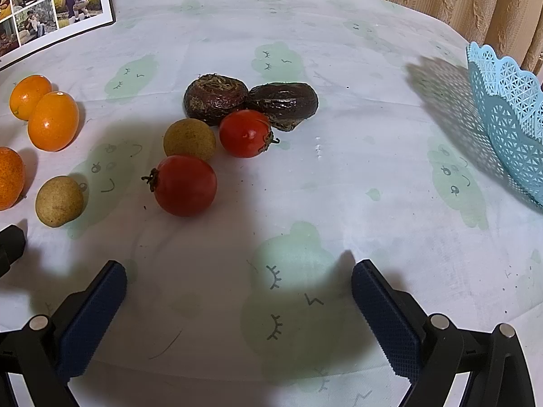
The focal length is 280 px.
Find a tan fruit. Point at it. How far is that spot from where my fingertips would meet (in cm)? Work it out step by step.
Where the fingertips would meet: pixel (238, 263), depth ≈ 12.9 cm
Tan fruit: pixel (190, 139), depth ≈ 13.5 cm
Ahead = object depth − fingertip depth = 13.5 − 12.9 = 0.6 cm
Right of the fingertips ≈ -2.4 cm
Down from the fingertips ≈ -6.0 cm
Straight-line distance = √(ahead² + right² + down²) = √(0.6² + (-2.4)² + (-6.0)²) = 6.5 cm
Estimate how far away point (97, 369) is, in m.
0.087
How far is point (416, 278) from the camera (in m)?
0.107
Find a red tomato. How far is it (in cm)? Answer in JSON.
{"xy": [186, 185], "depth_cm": 11.7}
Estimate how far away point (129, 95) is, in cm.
19.3
